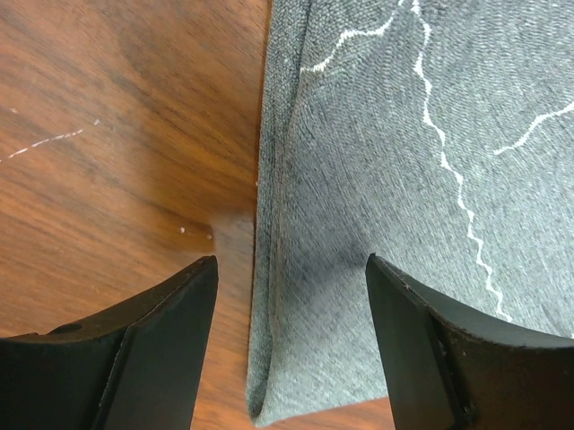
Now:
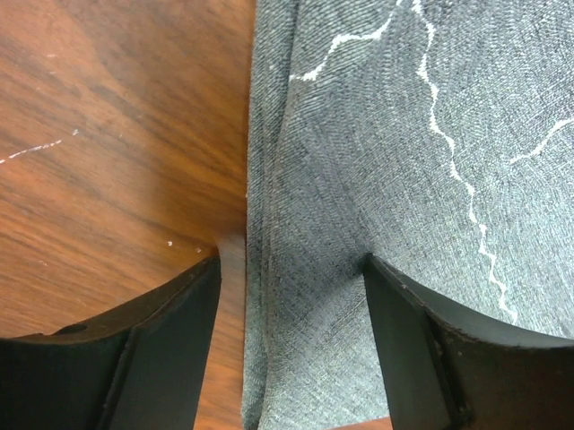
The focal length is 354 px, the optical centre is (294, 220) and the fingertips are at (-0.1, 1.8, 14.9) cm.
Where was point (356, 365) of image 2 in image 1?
[356, 349]
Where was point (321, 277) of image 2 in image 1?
[324, 262]
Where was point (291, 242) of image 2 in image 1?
[298, 225]
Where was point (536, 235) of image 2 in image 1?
[520, 221]
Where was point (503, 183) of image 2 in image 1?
[488, 171]
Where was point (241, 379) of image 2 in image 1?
[246, 362]
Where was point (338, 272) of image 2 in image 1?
[340, 259]
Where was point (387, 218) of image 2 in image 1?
[384, 206]
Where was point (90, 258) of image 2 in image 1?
[105, 245]
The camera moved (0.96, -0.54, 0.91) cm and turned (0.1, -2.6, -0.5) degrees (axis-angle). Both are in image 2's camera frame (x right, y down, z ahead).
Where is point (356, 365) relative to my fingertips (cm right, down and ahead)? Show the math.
Match in image 1: (356, 349)
Lens distortion: small
Without the rotation = (356, 349) rotated by (-0.1, 2.6, 0.5) degrees = (372, 351)
Shift in x = 372 − 356 = 16 px
Pixels from centre = 372 − 294 = 78 px
Depth = (focal length × move right − pixels from centre × move ahead) ÷ shift = (354 × 0.96 − 78 × 0.91) ÷ 16 = (339.84 − 70.98) ÷ 16 = 268.86 ÷ 16 = 16.8 cm
Right of the camera = (x − centre x) × depth ÷ focal length = (356 − 294) × 16.8 ÷ 354 = 2.9 cm
Down from the camera = (y − centre y) × depth ÷ focal length = (365 − 220) × 16.8 ÷ 354 = 6.9 cm
From the fingertips = (right, down, depth) − fingertips = (2.9, 6.9, 16.8) − (-0.1, 1.8, 14.9) = (3.0, 5.1, 1.9) cm
If I closed now, would that point be between the fingertips? no
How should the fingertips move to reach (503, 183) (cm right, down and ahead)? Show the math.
Match in image 1: (488, 171)
Lens distortion: small
Without the rotation = (488, 171) rotated by (-0.1, 2.6, 0.5) degrees = (510, 172)
Shift in y = 172 − 183 = -11 px
Pixels from centre = 172 − 220 = -48 px
Depth = (focal length × move down − pixels from centre × move ahead) ÷ shift = (354 × (-0.54) − (-48) × 0.91) ÷ (-11) = (-191.16 − (-43.68)) ÷ (-11) = -147.48 ÷ (-11) = 13.4 cm
Right of the camera = (x − centre x) × depth ÷ focal length = (503 − 294) × 13.4 ÷ 354 = 7.9 cm
Down from the camera = (y − centre y) × depth ÷ focal length = (183 − 220) × 13.4 ÷ 354 = -1.4 cm
From the fingertips = (right, down, depth) − fingertips = (7.9, -1.4, 13.4) − (-0.1, 1.8, 14.9) = (8.0, -3.2, -1.5) cm
If I closed now, would that point be between the fingertips? no
